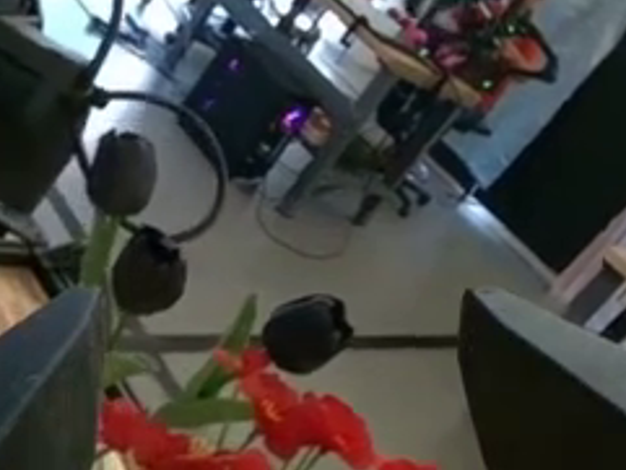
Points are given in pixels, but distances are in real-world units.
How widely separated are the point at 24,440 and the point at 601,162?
5146 mm

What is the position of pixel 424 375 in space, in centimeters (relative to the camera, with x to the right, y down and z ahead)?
(41.6, 53.0, 332.9)

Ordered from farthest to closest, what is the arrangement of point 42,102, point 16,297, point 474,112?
point 474,112 → point 16,297 → point 42,102

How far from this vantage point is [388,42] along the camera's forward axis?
3473 mm

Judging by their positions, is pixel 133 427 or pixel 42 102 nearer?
pixel 133 427

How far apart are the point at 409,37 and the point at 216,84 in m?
0.847

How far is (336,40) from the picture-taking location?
146.45 inches

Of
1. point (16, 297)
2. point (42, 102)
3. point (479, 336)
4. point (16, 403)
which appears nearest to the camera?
point (16, 403)

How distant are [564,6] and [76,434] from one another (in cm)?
523.2

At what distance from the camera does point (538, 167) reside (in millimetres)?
5104

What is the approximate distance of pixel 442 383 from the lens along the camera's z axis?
3.367 m

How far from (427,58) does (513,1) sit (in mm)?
603

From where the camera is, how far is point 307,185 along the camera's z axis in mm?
3577

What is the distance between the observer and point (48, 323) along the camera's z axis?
3.54 inches

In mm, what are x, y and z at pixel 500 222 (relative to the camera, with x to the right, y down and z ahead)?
(1109, -88, 5245)

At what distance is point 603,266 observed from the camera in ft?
9.938

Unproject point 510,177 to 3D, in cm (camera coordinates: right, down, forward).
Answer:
(116.0, -34.9, 517.7)

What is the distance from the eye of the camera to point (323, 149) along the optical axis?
357.4 centimetres

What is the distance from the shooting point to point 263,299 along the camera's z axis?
2.983 m

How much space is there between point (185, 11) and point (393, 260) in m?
1.605

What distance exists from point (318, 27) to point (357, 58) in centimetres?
25.0

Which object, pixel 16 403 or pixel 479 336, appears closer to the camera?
pixel 16 403

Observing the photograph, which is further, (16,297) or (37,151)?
(16,297)
